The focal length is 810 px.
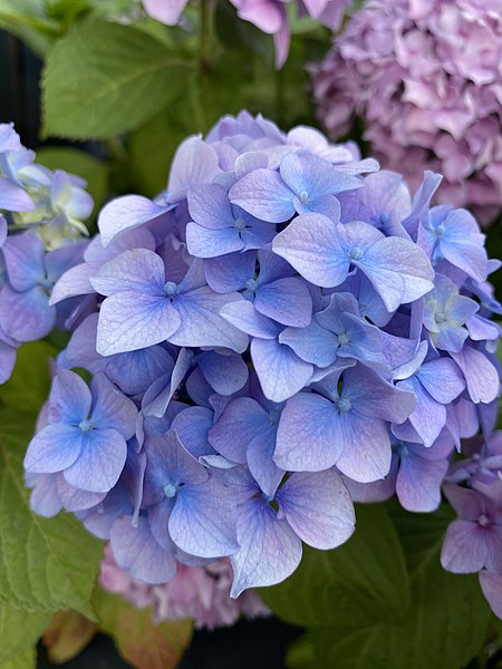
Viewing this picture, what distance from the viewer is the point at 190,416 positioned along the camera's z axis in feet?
1.26

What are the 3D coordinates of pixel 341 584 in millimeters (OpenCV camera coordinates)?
(63, 174, 562)

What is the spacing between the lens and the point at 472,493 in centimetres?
46

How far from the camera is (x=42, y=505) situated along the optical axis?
442mm

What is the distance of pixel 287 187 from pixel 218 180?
36 mm

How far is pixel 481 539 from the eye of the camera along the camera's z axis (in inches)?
17.9

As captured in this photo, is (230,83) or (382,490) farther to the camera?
(230,83)

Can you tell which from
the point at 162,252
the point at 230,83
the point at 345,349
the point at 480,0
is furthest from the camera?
the point at 230,83

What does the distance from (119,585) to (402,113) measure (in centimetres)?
46

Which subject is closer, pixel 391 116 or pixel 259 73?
pixel 391 116

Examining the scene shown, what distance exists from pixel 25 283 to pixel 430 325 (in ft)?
0.76

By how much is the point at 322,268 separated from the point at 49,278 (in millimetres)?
190

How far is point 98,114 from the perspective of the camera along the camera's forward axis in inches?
27.6

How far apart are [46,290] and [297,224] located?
0.60 ft

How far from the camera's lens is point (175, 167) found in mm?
457

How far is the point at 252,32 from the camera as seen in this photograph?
2.38 ft

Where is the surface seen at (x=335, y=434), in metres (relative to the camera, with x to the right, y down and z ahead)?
(0.04, 0.05, 0.37)

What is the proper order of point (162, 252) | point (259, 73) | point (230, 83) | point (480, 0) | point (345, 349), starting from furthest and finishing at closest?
point (259, 73) > point (230, 83) > point (480, 0) > point (162, 252) > point (345, 349)

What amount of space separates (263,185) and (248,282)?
0.05m

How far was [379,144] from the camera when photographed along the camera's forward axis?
678mm

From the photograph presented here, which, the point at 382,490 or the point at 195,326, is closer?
the point at 195,326

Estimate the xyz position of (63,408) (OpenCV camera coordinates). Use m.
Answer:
(-0.10, 0.04, 0.42)

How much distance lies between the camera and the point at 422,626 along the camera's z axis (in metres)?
0.57
